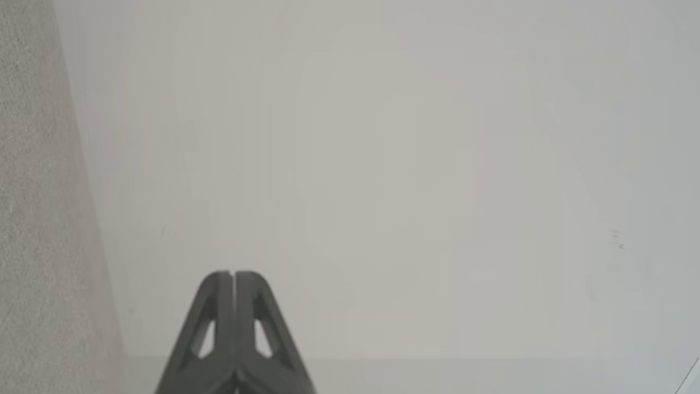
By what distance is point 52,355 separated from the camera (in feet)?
0.945

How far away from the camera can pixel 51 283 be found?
292mm

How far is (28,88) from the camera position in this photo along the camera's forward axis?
0.274 meters

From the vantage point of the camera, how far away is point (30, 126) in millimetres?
274

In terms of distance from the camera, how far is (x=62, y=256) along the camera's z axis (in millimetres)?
314

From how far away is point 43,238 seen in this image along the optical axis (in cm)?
28.2
